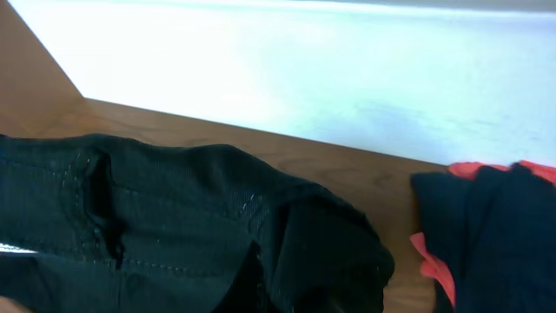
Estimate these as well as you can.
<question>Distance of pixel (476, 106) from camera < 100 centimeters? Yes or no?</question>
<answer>Yes.</answer>
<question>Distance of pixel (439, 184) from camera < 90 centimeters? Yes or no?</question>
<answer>Yes.</answer>
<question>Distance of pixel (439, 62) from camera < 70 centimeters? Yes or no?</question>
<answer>Yes.</answer>
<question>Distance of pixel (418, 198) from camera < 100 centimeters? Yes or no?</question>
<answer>Yes.</answer>
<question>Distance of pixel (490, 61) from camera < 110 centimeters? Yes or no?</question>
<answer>Yes.</answer>
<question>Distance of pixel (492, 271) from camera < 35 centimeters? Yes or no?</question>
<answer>No.</answer>
